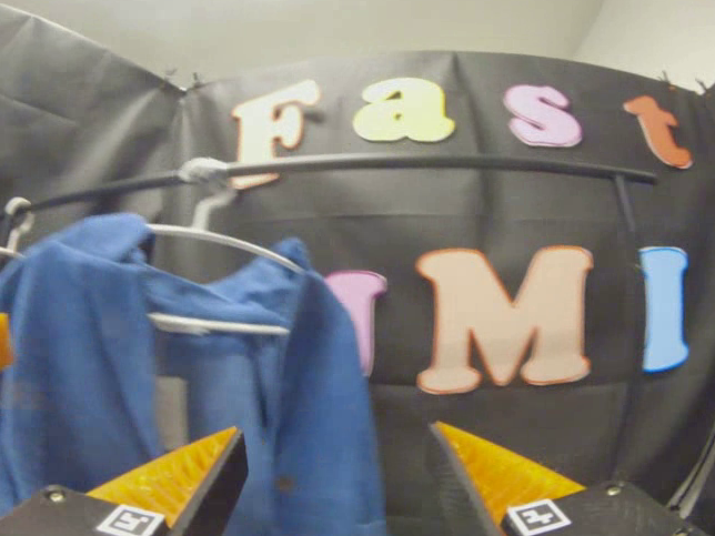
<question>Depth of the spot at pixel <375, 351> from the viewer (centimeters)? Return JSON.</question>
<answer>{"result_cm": 66.3}</answer>
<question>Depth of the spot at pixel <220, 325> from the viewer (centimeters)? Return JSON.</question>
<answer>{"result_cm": 32.2}</answer>
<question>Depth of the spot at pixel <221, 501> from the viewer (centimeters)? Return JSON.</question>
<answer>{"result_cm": 9.0}</answer>
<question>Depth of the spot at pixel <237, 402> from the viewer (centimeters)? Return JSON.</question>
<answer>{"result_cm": 31.7}</answer>
